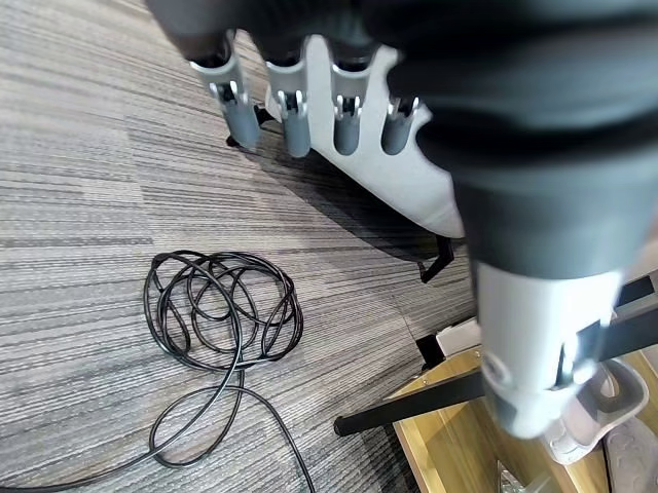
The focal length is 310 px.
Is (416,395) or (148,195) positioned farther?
(148,195)

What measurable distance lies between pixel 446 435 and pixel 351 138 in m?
0.420

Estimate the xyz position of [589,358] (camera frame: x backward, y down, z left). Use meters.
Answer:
(-0.073, 0.027, -0.060)

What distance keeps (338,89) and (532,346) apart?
102mm

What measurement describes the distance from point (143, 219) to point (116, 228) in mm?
35

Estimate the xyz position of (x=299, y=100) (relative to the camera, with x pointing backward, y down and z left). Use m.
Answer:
(-0.116, -0.054, 0.013)

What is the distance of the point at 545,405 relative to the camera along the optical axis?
83 mm

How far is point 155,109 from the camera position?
0.537 meters

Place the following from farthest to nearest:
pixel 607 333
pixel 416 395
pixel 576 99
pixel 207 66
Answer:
pixel 416 395 → pixel 607 333 → pixel 207 66 → pixel 576 99

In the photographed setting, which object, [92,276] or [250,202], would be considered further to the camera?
[250,202]

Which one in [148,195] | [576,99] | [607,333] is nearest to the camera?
[576,99]

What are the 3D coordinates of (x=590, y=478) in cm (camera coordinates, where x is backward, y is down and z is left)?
(-26.3, 20.2, -22.1)

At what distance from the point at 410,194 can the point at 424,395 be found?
0.338 meters

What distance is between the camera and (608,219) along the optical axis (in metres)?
0.046

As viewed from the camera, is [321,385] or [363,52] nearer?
[363,52]

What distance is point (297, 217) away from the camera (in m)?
0.603

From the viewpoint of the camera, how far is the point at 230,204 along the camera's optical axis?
522 millimetres

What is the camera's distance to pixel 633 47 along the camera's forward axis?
0.036m

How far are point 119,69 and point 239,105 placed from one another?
0.604m

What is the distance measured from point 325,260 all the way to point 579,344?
0.523 m

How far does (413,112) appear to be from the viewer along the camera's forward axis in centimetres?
11.8

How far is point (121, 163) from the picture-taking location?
44.3 cm

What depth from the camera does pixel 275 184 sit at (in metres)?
0.615
